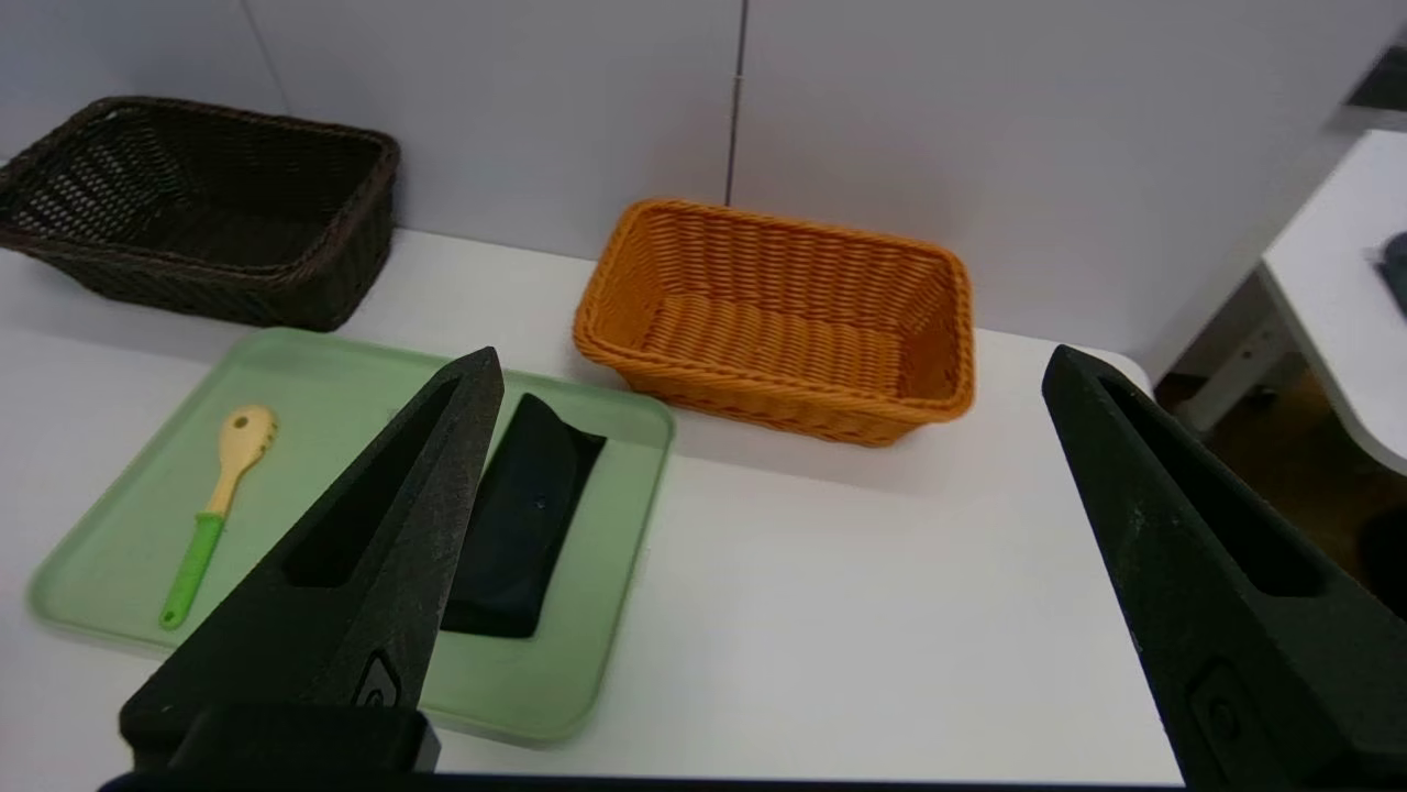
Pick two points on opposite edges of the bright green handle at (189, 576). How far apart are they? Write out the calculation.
True size ≈ 7.7 cm
Edges: (171, 629), (212, 513)
Size in the image = √((212 - 171)² + (629 - 513)²) = 123 px
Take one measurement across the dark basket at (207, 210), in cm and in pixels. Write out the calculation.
True size ≈ 18.6 cm
Edges: (178, 310), (211, 106)
Size in the image = √((211 - 178)² + (310 - 106)²) = 207 px
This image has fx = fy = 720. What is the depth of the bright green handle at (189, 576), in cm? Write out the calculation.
Distance = focal length × true size / size in the image = 720 × 7.7 / 123 = 45.1 cm
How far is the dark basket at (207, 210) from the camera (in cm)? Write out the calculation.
Distance = focal length × true size / size in the image = 720 × 18.6 / 207 = 64.7 cm
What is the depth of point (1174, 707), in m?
0.082
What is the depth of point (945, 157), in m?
0.542
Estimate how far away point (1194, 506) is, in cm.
8.6
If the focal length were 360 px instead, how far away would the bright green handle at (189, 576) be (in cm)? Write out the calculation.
Distance = focal length × true size / size in the image = 360 × 7.7 / 123 = 22.5 cm
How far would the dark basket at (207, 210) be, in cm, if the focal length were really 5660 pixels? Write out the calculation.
Distance = focal length × true size / size in the image = 5660 × 18.6 / 207 = 508.6 cm
